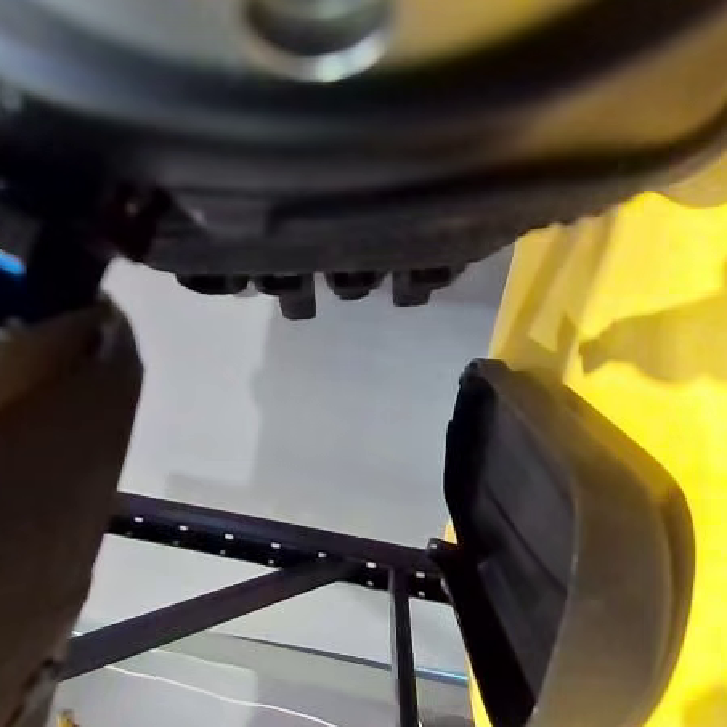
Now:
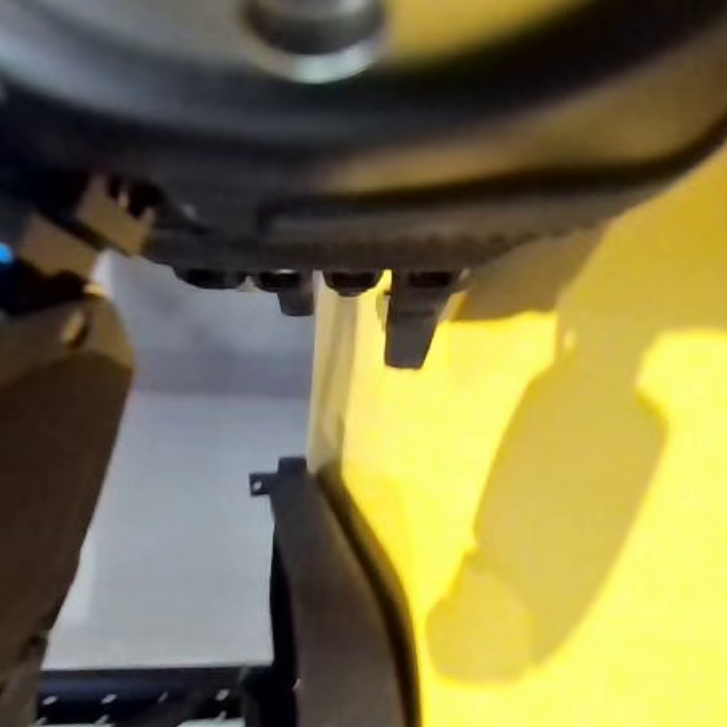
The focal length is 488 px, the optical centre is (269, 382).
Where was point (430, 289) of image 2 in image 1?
on the gripper
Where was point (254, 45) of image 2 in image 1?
moved
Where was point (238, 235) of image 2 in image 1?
on the gripper
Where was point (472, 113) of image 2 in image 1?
on the gripper
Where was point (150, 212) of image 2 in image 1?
on the gripper
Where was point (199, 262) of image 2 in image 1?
on the gripper
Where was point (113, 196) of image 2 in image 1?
on the gripper
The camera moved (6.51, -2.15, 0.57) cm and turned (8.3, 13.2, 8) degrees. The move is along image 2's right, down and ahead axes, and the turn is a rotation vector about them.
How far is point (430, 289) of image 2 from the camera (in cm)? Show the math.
Same point in image 1: it moves with the camera, so can't triangulate
Depth by eye ≈ 9.2 cm
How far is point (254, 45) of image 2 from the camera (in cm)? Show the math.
Same point in image 1: it moved, so can't triangulate
Depth by eye ≈ 4.5 cm
